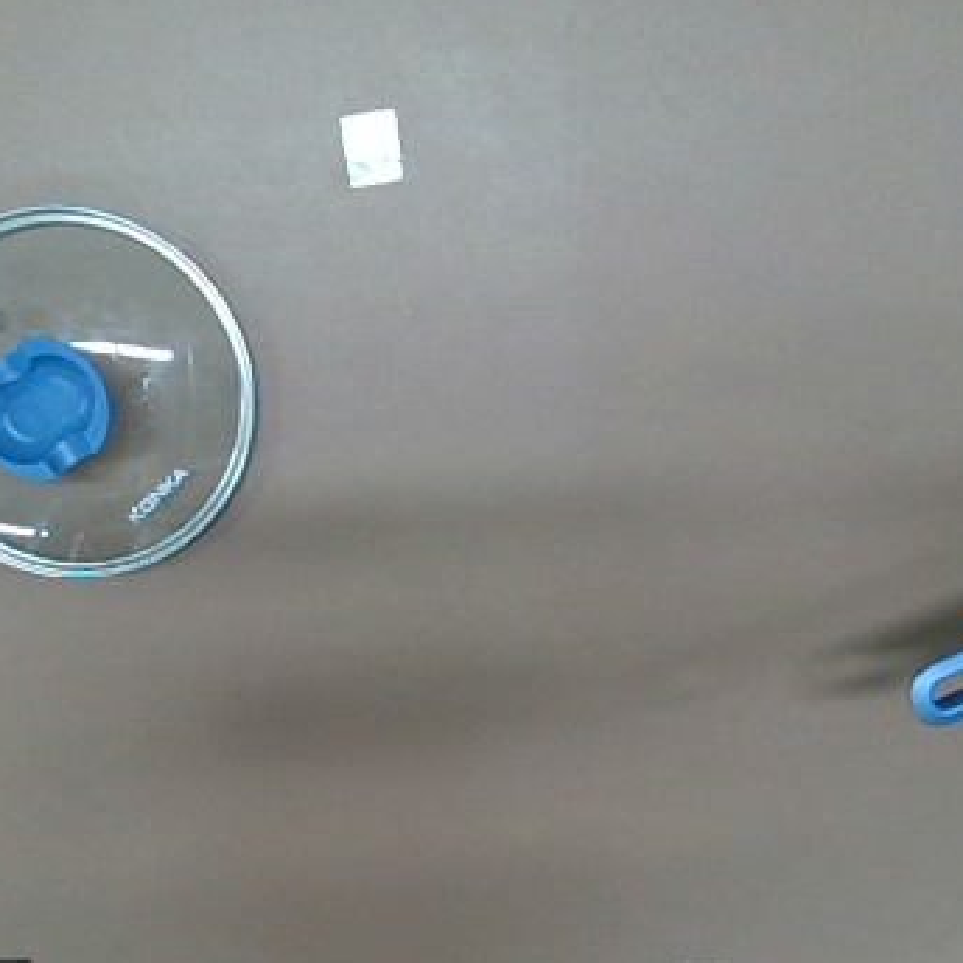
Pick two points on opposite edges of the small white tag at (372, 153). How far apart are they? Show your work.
True span ≈ 3.0 cm
Edges: (367, 114), (377, 184)
Span in the image = √((377 − 367)² + (184 − 114)²) = 71 px
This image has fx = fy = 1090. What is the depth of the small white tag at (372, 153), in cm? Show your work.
Depth = focal length × true span / span in the image = 1090 × 3.0 / 71 = 46.1 cm
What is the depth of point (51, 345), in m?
0.452
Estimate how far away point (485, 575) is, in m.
0.539
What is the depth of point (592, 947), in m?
0.594
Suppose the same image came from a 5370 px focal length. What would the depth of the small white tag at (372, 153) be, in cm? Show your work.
Depth = focal length × true span / span in the image = 5370 × 3.0 / 71 = 226.9 cm
